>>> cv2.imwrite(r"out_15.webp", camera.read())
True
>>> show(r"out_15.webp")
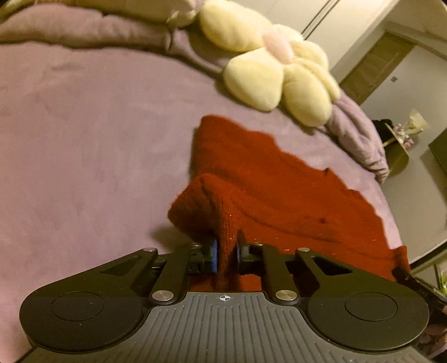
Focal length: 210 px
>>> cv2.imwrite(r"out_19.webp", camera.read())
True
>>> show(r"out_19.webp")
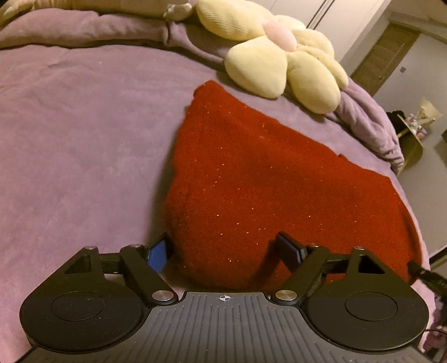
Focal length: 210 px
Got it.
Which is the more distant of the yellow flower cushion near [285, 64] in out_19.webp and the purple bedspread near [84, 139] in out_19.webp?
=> yellow flower cushion
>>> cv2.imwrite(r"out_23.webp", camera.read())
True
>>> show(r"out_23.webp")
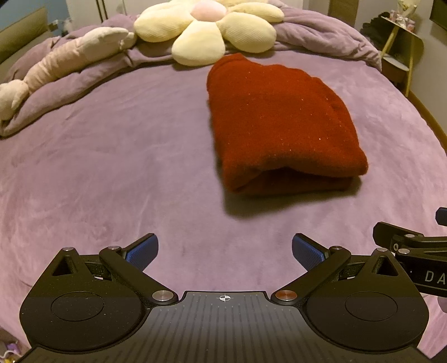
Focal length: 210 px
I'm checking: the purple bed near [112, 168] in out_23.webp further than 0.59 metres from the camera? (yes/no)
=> no
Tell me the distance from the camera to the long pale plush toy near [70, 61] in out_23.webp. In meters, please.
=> 0.453
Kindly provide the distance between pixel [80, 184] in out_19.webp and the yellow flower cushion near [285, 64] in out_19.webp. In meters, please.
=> 0.507
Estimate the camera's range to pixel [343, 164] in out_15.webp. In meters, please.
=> 0.566
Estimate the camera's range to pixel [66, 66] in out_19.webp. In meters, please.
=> 0.248
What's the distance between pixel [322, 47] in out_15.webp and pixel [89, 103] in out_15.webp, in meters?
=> 2.066
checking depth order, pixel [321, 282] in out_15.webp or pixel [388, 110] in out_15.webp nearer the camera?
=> pixel [321, 282] in out_15.webp
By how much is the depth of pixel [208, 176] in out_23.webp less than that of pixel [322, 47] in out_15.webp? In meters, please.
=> 1.223
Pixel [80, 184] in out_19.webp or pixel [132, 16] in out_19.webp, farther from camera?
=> pixel [132, 16] in out_19.webp
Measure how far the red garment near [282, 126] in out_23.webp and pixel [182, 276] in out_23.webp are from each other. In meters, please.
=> 0.208
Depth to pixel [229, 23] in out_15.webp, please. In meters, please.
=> 0.385
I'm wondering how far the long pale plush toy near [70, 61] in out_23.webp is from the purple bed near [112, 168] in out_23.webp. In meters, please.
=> 0.534
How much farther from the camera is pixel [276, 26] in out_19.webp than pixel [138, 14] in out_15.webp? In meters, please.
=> 0.129
